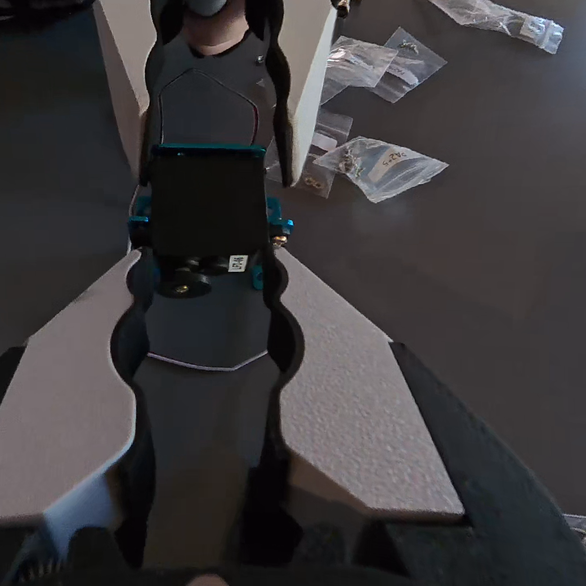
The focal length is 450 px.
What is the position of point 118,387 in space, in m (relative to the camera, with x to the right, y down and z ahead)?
(-0.032, 0.018, 0.079)

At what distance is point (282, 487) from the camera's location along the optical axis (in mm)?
74

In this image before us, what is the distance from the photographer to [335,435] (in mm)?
77

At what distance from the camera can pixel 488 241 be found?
245mm

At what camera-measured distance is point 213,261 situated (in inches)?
5.86

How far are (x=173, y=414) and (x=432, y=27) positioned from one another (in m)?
0.33

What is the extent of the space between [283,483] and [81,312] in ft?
0.19

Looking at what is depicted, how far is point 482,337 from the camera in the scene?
0.706 feet

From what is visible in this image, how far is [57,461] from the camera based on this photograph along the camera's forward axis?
6.5 centimetres

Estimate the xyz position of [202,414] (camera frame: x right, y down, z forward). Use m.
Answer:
(-0.037, 0.048, 0.174)

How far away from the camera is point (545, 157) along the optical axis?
0.28 m

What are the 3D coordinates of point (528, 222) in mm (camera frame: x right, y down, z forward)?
(116, -35, 257)

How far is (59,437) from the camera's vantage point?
0.225 feet

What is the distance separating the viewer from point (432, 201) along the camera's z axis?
0.25m
